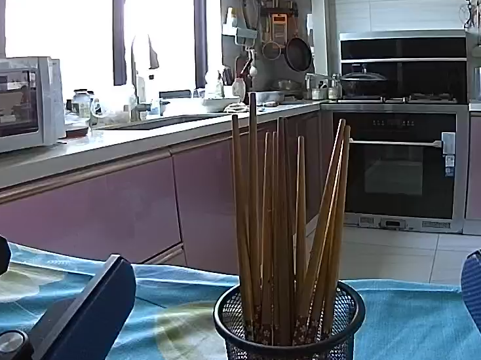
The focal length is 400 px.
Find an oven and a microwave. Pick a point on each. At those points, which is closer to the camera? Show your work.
Oven: at (408, 156), depth ≈ 234.7 cm
Microwave: at (7, 103), depth ≈ 84.9 cm
Depths: 84.9 < 234.7
Closer to the camera: microwave
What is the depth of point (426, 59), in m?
2.596
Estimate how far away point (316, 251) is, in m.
0.260
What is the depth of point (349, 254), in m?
2.159
